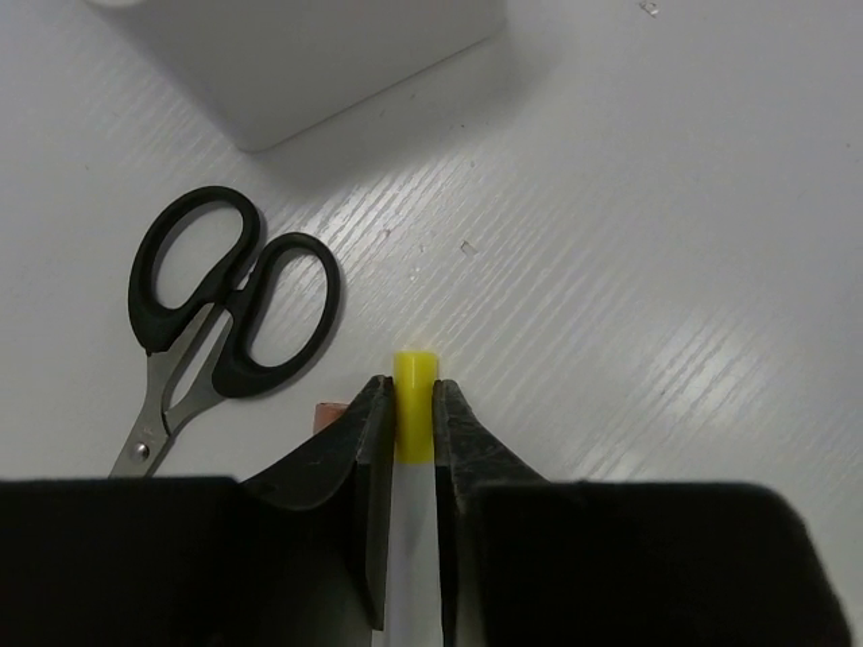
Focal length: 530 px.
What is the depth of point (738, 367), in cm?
15.4
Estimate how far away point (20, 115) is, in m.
0.157
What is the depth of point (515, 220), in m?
0.156
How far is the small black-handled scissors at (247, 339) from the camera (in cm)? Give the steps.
Real span ≈ 5.4 cm
Endpoints: (133, 328), (319, 346)
Apparent span = sqrt((319 - 133)^2 + (346 - 328)^2) = 187 px
Distance = focal length * real span / apparent span = 530 * 5.4 / 187 = 15.3 cm
